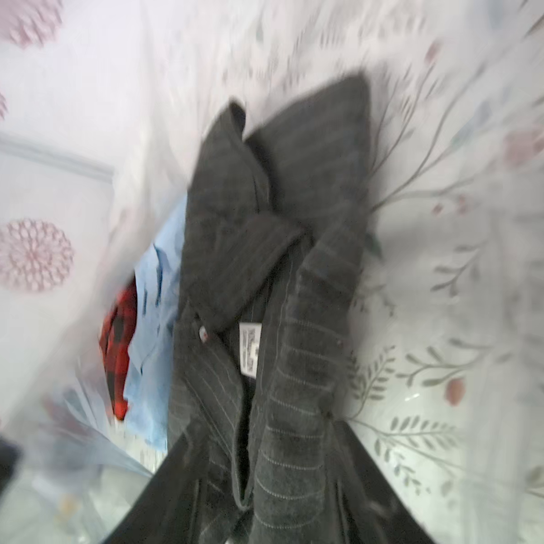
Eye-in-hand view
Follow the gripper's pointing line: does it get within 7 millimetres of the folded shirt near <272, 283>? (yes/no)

no

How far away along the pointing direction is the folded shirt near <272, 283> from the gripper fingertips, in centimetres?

12.5

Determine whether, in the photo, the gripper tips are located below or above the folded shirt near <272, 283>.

below

